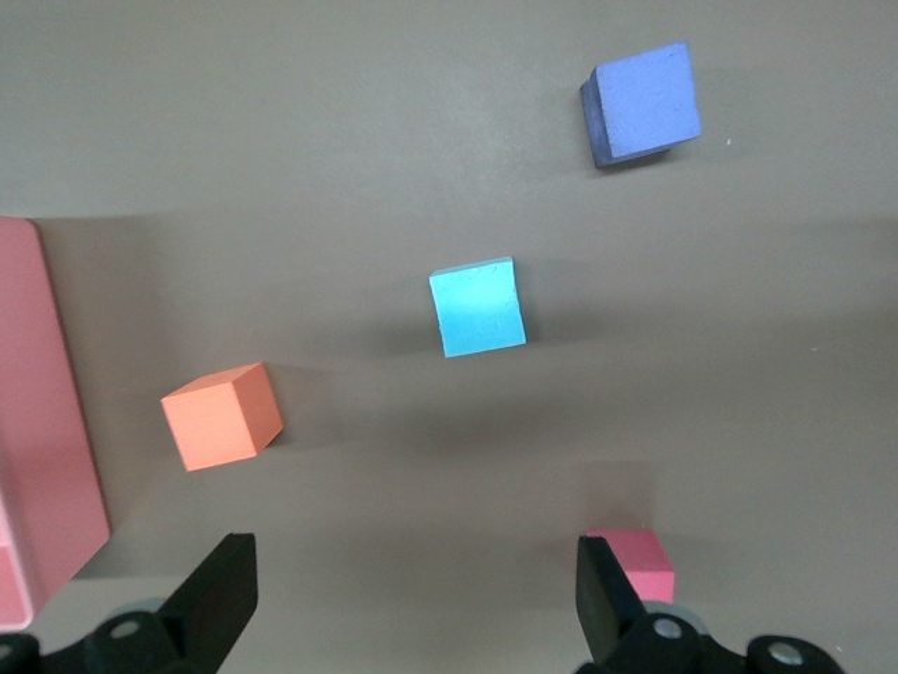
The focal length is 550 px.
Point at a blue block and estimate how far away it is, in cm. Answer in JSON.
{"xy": [640, 108], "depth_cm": 34.8}
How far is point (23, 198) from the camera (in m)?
0.446
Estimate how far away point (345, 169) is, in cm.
42.4
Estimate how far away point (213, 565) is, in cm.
12.9
